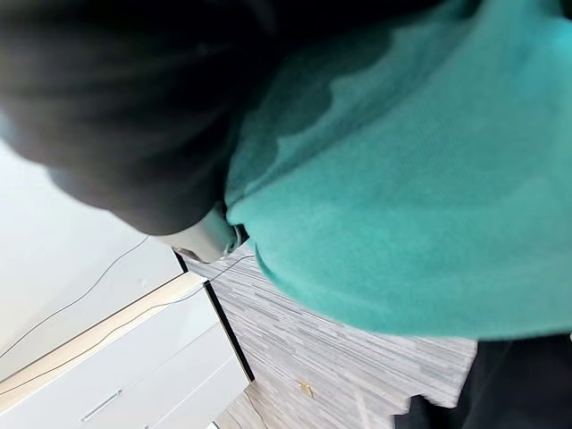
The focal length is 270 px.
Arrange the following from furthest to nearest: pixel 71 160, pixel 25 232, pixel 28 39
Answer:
pixel 25 232 > pixel 71 160 > pixel 28 39

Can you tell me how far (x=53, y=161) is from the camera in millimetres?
77

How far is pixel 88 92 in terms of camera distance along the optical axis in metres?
0.063

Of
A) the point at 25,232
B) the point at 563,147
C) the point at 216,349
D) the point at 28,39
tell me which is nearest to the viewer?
the point at 28,39

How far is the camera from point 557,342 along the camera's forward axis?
0.619 ft

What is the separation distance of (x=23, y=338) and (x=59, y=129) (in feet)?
6.643

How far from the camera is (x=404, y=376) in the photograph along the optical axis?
1.150 m

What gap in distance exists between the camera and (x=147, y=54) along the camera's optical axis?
2.38 inches

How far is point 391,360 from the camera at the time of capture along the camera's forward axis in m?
1.163

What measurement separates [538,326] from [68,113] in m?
0.226

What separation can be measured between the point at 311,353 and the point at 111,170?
1.636 metres

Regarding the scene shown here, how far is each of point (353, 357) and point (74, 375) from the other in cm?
147.8

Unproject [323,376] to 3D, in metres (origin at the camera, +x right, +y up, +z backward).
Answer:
(0.251, -0.859, -1.528)

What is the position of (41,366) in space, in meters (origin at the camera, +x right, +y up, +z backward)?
(-1.309, -0.783, -1.467)

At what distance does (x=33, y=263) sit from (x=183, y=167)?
1858 millimetres

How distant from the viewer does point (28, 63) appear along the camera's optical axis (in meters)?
0.055

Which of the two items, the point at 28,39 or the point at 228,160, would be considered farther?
the point at 228,160

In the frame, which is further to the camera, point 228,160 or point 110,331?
point 110,331

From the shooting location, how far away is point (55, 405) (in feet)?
4.610

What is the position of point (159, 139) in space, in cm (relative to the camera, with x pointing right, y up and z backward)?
(-3.4, 2.4, -7.7)

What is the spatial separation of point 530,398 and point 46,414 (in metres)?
2.032

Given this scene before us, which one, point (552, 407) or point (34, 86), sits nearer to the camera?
point (34, 86)

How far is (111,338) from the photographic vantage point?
153.9 cm
